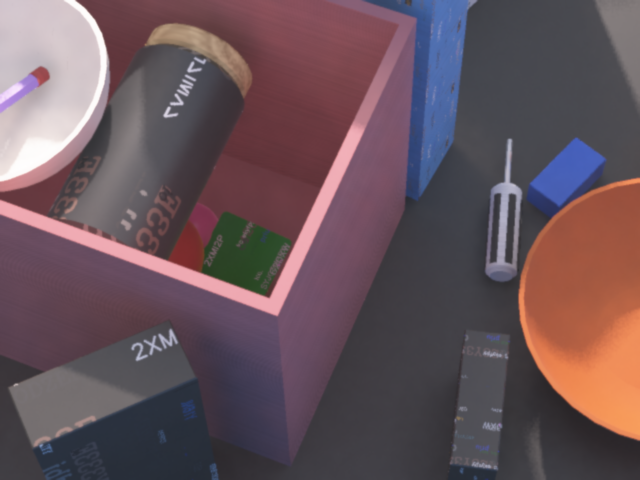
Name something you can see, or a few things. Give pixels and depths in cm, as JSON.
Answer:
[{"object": "box", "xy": [478, 406], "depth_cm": 96.4}, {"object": "screwdriver", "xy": [504, 227], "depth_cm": 107.4}]

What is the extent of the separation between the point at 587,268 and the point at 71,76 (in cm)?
35.8

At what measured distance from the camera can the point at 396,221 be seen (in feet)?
3.581

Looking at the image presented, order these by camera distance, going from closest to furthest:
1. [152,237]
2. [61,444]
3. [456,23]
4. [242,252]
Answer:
[61,444]
[152,237]
[456,23]
[242,252]

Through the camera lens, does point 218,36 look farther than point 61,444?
Yes

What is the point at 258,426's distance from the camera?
38.59 inches

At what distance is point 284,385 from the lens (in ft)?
2.981

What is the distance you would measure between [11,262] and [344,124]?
0.781 feet

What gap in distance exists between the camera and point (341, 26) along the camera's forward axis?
0.936 meters

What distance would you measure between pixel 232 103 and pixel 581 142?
27.3cm

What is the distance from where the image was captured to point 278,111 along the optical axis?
104.6cm

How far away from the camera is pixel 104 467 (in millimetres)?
893

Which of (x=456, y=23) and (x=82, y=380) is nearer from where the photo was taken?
(x=82, y=380)

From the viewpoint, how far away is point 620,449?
102.2cm

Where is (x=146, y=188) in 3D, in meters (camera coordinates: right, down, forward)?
(-0.098, -0.029, 0.912)

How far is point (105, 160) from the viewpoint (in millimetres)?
917

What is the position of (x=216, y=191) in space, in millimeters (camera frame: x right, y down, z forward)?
(-71, -33, 1112)

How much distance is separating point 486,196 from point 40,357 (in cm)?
32.0
